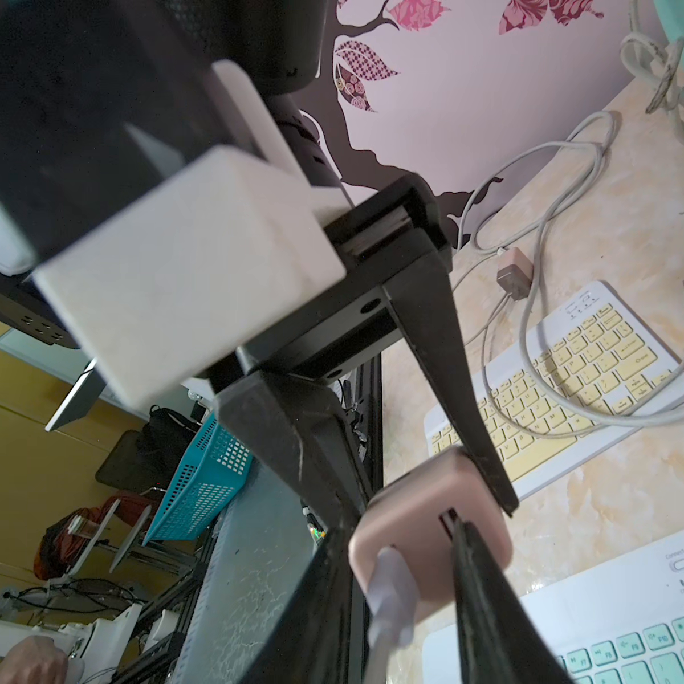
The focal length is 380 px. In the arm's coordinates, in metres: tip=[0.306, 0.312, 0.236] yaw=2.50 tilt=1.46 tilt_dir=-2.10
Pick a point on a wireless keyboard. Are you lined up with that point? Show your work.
Wireless keyboard: at (678, 614)
Spot straight below the gripper: (428, 564)
Error right in the image ≈ 0.008 m
Error up in the image ≈ 0.042 m, ignoring height (the point only appears below the landing spot because of the viewpoint)
Image right, in the arm's axes = (cos(yaw), sin(yaw)) = (cos(2.50), sin(2.50)) = (-0.801, 0.598)
Image up, in the arm's axes = (-sin(yaw), cos(yaw)) = (-0.598, -0.801)
Move = error right × image right + error up × image up = 0.008 × (-0.801, 0.598) + 0.042 × (-0.598, -0.801) = (-0.032, -0.029) m
New position = tip + move = (0.306, 0.312) + (-0.032, -0.029) = (0.274, 0.283) m
Length of the move = √((-0.032)² + (-0.029)²) = 0.043 m
Lined up (within 0.02 m)? 0.043 ≥ 0.02, so no
